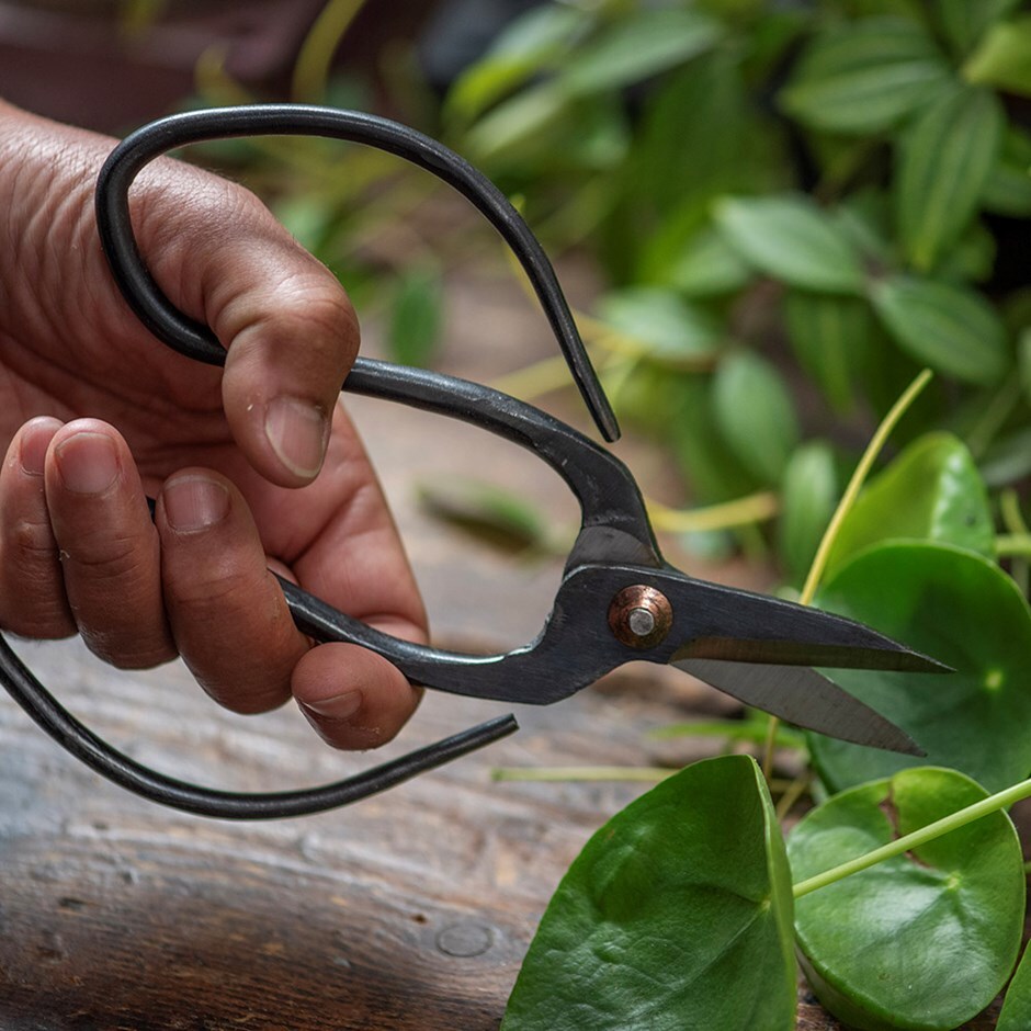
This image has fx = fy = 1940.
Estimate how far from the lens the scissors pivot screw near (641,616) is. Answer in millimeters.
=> 347 mm
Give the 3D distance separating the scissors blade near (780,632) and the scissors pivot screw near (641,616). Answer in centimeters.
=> 2.5 cm
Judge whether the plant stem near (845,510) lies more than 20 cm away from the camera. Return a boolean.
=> true
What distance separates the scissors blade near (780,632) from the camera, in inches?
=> 13.6 in
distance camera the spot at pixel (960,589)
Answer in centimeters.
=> 36.2 cm
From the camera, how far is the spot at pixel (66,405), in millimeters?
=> 404 mm
